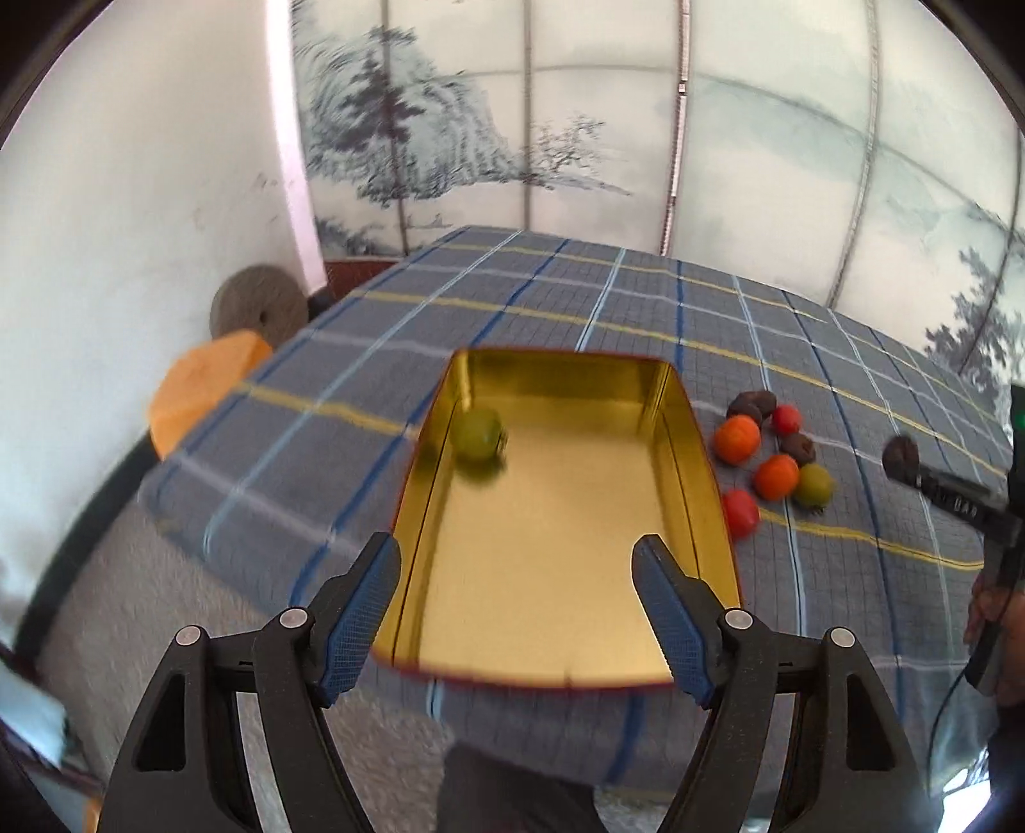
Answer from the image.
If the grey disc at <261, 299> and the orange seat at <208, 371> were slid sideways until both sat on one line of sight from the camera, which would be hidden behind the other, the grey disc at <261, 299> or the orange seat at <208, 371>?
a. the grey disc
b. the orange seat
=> a.
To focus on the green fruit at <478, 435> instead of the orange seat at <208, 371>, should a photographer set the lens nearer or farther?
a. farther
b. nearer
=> b.
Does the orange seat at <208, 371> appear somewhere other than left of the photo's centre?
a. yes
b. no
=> b.
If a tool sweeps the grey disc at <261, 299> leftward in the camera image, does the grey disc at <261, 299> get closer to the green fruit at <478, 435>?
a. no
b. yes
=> a.
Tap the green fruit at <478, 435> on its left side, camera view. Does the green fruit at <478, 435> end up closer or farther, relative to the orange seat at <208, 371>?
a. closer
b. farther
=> b.
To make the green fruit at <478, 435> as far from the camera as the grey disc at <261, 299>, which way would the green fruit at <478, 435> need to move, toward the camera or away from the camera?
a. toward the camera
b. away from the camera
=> b.
